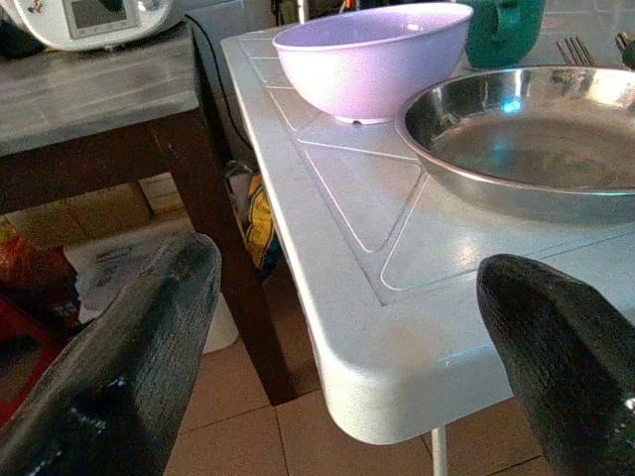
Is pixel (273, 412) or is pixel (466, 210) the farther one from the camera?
Pixel (273, 412)
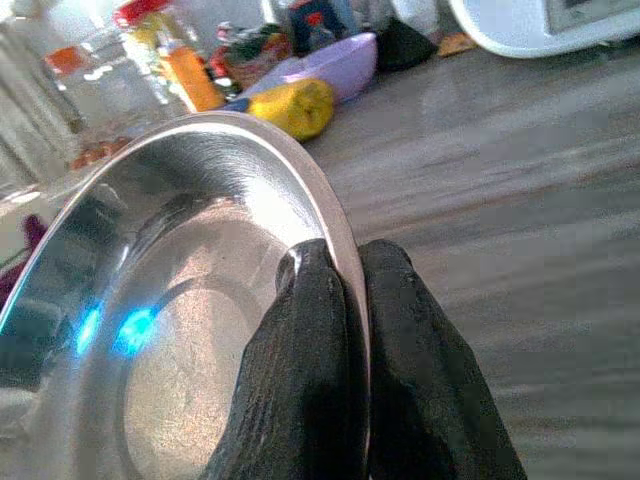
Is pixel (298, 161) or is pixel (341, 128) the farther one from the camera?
Pixel (341, 128)
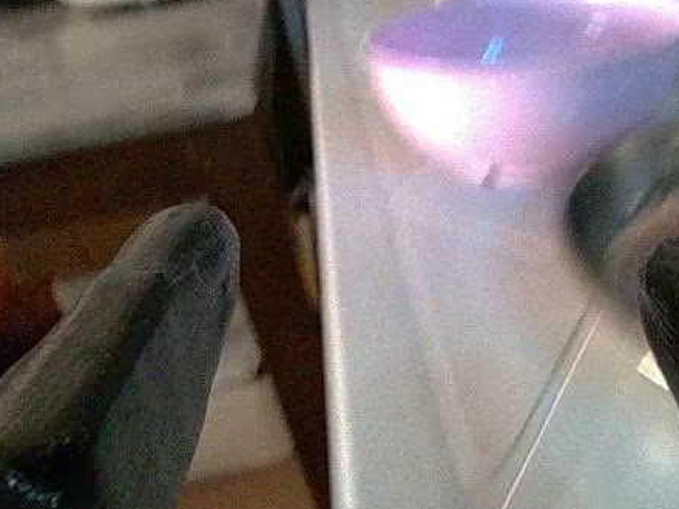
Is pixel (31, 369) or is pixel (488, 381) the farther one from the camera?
Pixel (488, 381)
